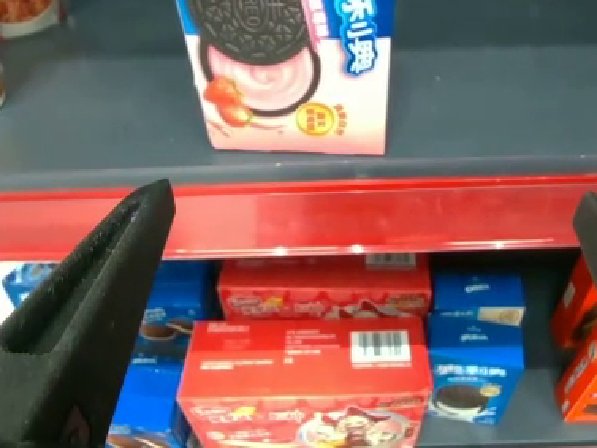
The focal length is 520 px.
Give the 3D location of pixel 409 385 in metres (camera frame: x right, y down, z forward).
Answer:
(0.099, 0.144, 0.453)

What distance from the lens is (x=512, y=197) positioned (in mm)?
240

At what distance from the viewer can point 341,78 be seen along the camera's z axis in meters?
0.23

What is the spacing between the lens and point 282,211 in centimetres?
25.0

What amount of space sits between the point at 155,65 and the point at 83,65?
5.0 cm

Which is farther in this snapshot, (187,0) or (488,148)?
(488,148)

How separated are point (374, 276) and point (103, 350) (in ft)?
1.40

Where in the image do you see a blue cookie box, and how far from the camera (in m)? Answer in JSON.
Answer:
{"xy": [277, 37], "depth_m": 0.219}

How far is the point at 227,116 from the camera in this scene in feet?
0.83

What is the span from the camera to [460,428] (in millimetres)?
555

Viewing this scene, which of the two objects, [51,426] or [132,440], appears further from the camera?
[132,440]

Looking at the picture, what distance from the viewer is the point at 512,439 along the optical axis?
549 mm

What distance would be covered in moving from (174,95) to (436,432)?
1.468ft

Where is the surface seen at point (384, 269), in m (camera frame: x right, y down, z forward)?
(0.085, 0.045, 0.507)

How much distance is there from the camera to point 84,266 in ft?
0.31

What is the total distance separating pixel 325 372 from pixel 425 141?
0.27 m

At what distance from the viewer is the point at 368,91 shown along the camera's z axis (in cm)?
23.3

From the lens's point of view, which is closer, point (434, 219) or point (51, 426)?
point (51, 426)
